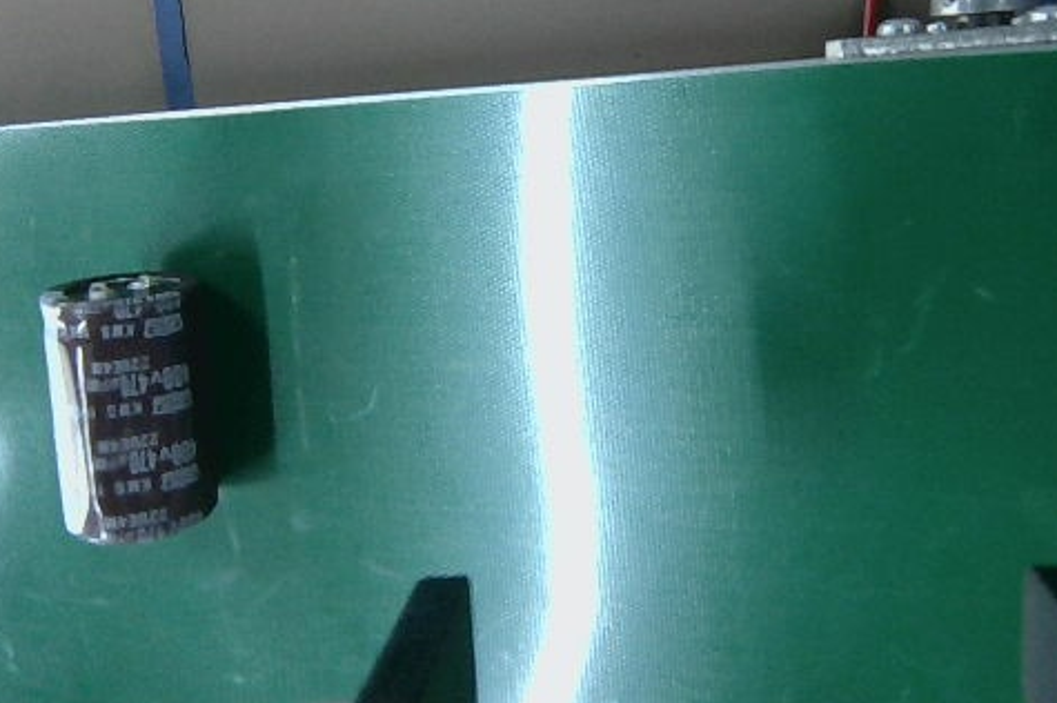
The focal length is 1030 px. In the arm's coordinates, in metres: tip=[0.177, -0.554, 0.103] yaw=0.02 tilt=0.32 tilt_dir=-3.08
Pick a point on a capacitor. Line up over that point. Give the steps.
Capacitor: pixel (119, 334)
Spot straight below the gripper: (789, 520)
Gap right in the image: about -0.131 m
Gap up in the image: about 0.033 m
Image right, in the arm's axes = (cos(yaw), sin(yaw)) = (cos(0.02), sin(0.02)) = (1.000, 0.020)
Image up, in the arm's axes = (-sin(yaw), cos(yaw)) = (-0.020, 1.000)
Move = gap right * image right + gap up * image up = -0.131 * (1.000, 0.020) + 0.033 * (-0.020, 1.000) = (-0.132, 0.030) m
Goal = tip + move = (0.177, -0.554) + (-0.132, 0.030) = (0.045, -0.524) m
Distance to move = sqrt((-0.132)^2 + 0.030^2) = 0.135 m
Lined up before the move (within 0.02 m)? 0.135 >= 0.02, so no
